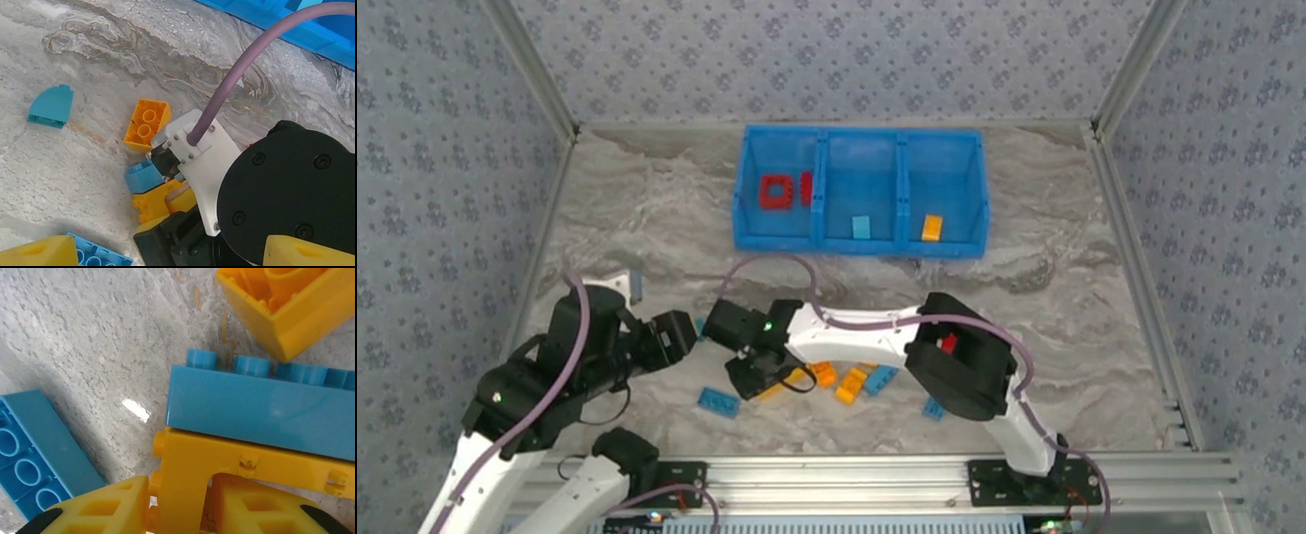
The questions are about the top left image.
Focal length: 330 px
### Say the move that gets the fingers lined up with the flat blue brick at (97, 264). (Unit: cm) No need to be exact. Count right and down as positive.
(-6, +15)

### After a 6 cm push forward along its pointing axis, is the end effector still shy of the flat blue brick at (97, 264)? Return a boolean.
true

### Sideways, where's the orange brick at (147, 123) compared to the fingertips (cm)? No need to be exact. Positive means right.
-2

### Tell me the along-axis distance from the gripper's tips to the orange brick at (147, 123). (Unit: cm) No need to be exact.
21

